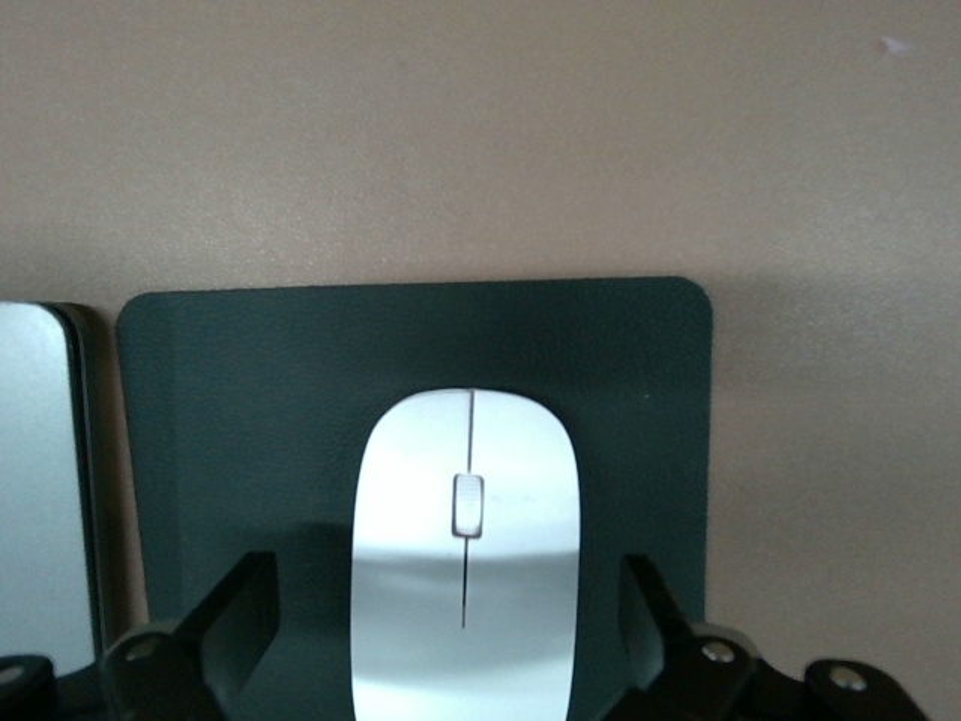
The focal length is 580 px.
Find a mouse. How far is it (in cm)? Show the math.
Position in the image: (466, 547)
Opposite edges: (352, 555), (578, 555)
Apparent size = 578 - 352 = 226 px
True size: about 5.9 cm
Distance = focal length * true size / apparent size = 580 * 5.9 / 226 = 15.1 cm
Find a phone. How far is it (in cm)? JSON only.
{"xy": [51, 609], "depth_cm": 15.5}
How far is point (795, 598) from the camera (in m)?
0.171
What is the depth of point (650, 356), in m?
0.161
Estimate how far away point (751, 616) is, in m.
0.172
